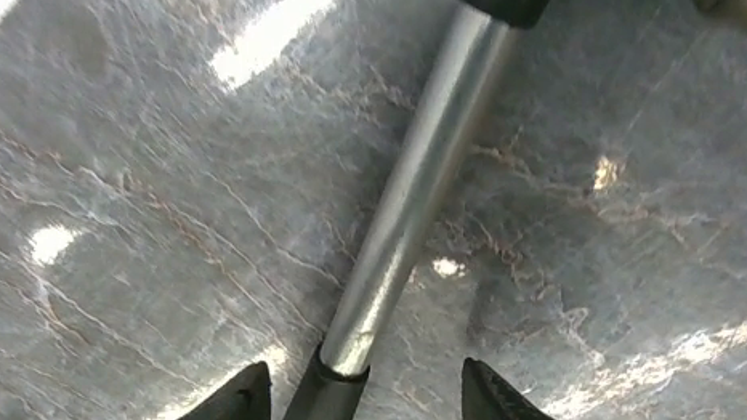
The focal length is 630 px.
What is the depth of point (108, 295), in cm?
16.6
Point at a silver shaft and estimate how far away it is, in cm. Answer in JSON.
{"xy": [480, 42], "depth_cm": 10.3}
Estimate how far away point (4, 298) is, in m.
0.17
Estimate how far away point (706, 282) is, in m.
0.13
